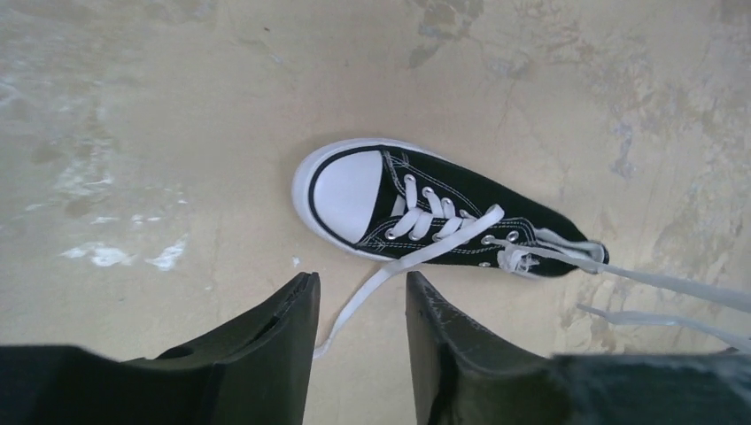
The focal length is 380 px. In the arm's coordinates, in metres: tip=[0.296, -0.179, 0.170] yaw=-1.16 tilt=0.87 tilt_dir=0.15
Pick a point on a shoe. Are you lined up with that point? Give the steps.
Shoe: pixel (405, 208)
Spot straight below the gripper: (310, 248)
Offset right in the picture ≈ 0.062 m
Offset up in the picture ≈ 0.031 m
Picture right, in the arm's axes = (cos(yaw), sin(yaw)) = (cos(-1.16), sin(-1.16)) = (0.399, -0.917)
Picture up, in the arm's axes = (-sin(yaw), cos(yaw)) = (0.917, 0.399)
Move = offset right × picture right + offset up × picture up = 0.062 × (0.399, -0.917) + 0.031 × (0.917, 0.399) = (0.053, -0.044) m
Target = tip + move = (0.296, -0.179) + (0.053, -0.044) = (0.349, -0.223) m
Length of the move = √(0.053² + (-0.044)²) = 0.069 m
Lined up (within 0.02 m)? 0.069 ≥ 0.02, so no
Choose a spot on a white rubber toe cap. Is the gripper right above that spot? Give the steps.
White rubber toe cap: pixel (348, 183)
Spot straight below the gripper: (310, 248)
Offset right in the picture ≈ 0.022 m
Offset up in the picture ≈ 0.047 m
Picture right, in the arm's axes = (cos(yaw), sin(yaw)) = (cos(-1.16), sin(-1.16)) = (0.399, -0.917)
Picture up, in the arm's axes = (-sin(yaw), cos(yaw)) = (0.917, 0.399)
Move = offset right × picture right + offset up × picture up = 0.022 × (0.399, -0.917) + 0.047 × (0.917, 0.399) = (0.052, -0.001) m
Target = tip + move = (0.296, -0.179) + (0.052, -0.001) = (0.348, -0.180) m
Length of the move = √(0.052² + (-0.001)²) = 0.052 m
Lined up (within 0.02 m)? 0.052 ≥ 0.02, so no
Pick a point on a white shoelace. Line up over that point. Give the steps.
White shoelace: pixel (462, 227)
Spot straight below the gripper: (310, 248)
Offset right in the picture ≈ 0.108 m
Offset up in the picture ≈ 0.016 m
Picture right, in the arm's axes = (cos(yaw), sin(yaw)) = (cos(-1.16), sin(-1.16)) = (0.399, -0.917)
Picture up, in the arm's axes = (-sin(yaw), cos(yaw)) = (0.917, 0.399)
Move = offset right × picture right + offset up × picture up = 0.108 × (0.399, -0.917) + 0.016 × (0.917, 0.399) = (0.058, -0.093) m
Target = tip + move = (0.296, -0.179) + (0.058, -0.093) = (0.354, -0.272) m
Length of the move = √(0.058² + (-0.093)²) = 0.110 m
Lined up before the move (within 0.02 m)? 0.110 ≥ 0.02, so no
